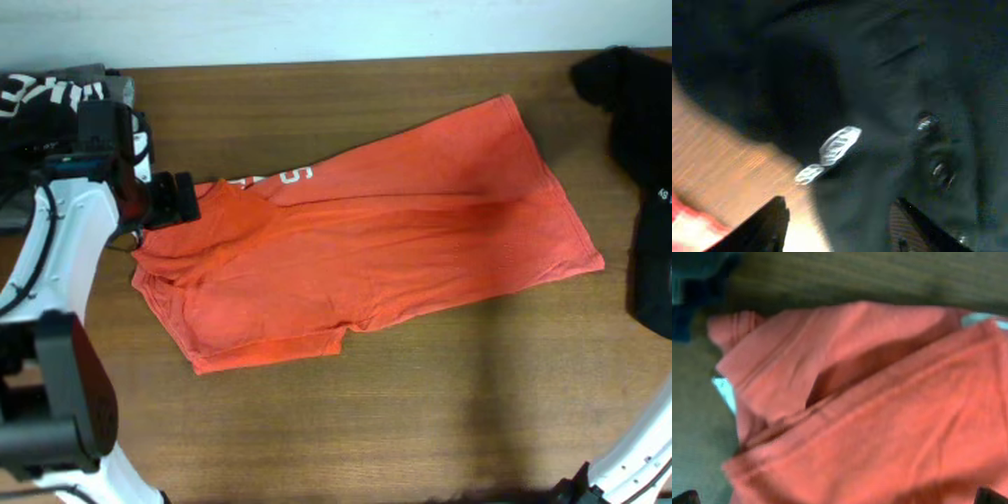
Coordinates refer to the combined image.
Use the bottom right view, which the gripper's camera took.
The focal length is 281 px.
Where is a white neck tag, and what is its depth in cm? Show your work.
Pixel: (723, 392)
Edge pixels: (717, 377), (736, 406)
Size in the image = √((736 − 717)² + (406 − 377)²) = 35 px
Actual size ≈ 2.2 cm
Distance from the camera = focal length × actual size ÷ size in the image = 281 × 2.2 ÷ 35 = 17.7 cm
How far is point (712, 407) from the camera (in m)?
0.180
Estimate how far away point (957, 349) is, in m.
0.166
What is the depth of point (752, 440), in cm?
17.2
